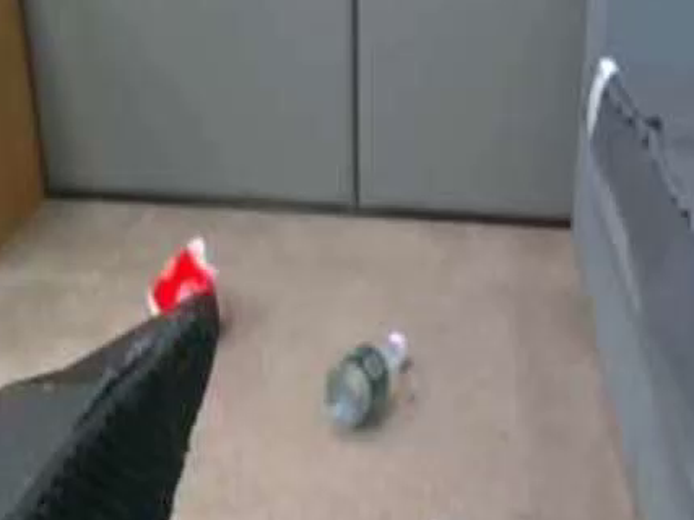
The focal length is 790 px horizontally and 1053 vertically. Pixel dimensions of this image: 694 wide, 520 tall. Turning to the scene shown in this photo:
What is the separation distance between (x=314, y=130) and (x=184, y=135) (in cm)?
23.5

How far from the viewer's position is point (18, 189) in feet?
4.825

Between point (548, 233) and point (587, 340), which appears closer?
point (587, 340)

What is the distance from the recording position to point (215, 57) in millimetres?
1465

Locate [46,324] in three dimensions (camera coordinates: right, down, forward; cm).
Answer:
(-41.3, 7.0, 120.0)

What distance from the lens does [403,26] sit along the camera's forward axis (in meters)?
1.398

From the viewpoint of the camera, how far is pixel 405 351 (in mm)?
1095

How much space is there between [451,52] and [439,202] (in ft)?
0.705

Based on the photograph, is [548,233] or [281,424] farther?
[548,233]

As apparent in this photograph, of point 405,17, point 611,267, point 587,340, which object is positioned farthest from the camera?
point 405,17

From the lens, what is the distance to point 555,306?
3.936ft

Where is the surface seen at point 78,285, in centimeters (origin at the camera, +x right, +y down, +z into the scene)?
(-39.9, 3.1, 129.6)

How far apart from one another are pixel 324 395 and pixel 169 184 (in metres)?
0.654

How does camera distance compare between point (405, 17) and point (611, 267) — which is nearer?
point (611, 267)

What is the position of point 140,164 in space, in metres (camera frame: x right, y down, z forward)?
(-0.369, -0.128, 1.551)

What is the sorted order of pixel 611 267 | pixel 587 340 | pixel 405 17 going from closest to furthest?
pixel 611 267
pixel 587 340
pixel 405 17

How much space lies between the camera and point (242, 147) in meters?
1.513

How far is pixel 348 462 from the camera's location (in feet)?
2.986

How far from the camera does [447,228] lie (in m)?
1.432

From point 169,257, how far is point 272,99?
0.283 m

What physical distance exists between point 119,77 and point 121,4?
0.098 meters

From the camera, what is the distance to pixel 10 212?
4.745ft

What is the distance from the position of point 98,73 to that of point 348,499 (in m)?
0.886
